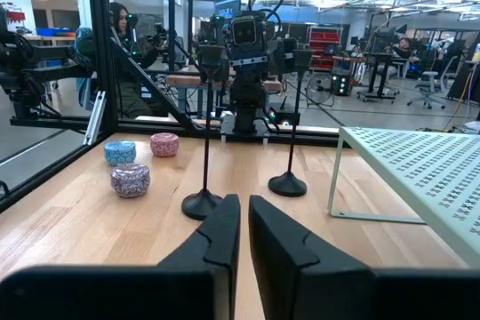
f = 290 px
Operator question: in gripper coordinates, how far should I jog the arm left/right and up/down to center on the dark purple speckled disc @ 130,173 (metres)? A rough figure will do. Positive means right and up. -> [-0.15, -0.13]
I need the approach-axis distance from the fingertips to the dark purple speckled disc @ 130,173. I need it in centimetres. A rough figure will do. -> 32
